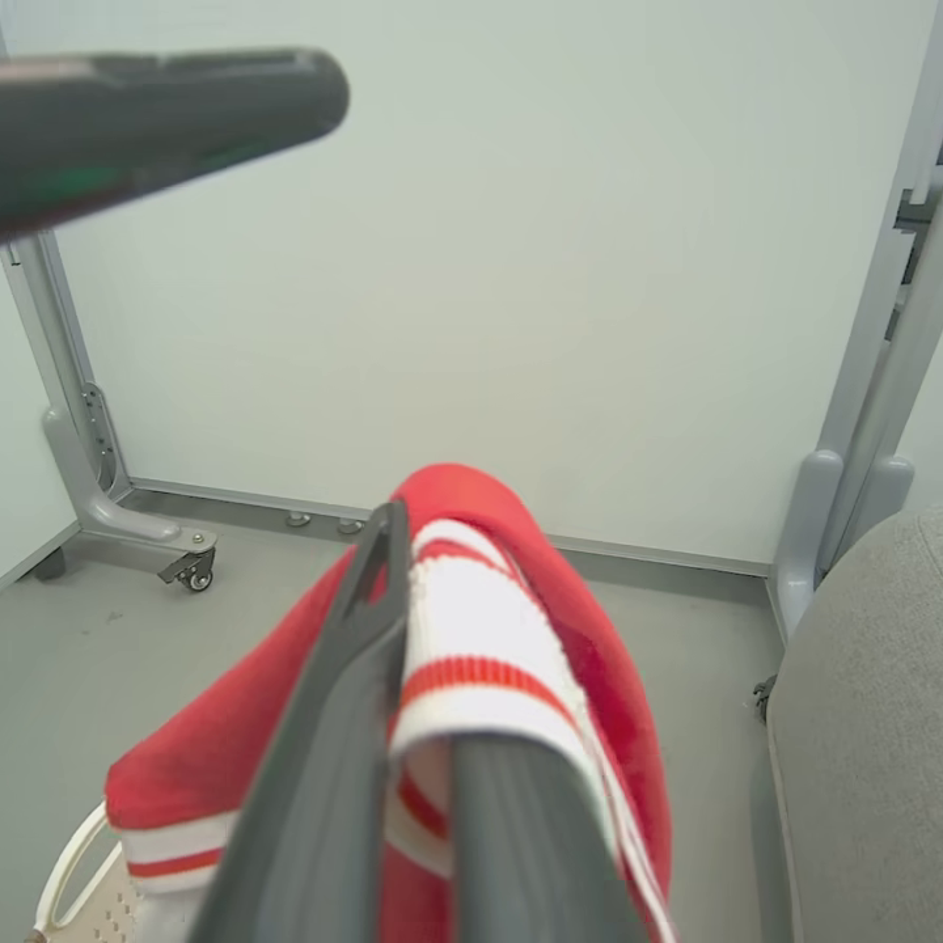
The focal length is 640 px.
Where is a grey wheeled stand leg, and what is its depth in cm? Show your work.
Position in the image: (111, 521)
Edge pixels: (54, 456), (210, 581)
Apparent size = √((210 - 54)² + (581 - 456)²) = 200 px
Real size ≈ 25.7 cm
Distance from the camera = focal length × real size / apparent size = 640 × 25.7 / 200 = 82.2 cm
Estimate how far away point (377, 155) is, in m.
0.651
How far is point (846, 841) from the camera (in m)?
0.333
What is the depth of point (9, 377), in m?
0.743
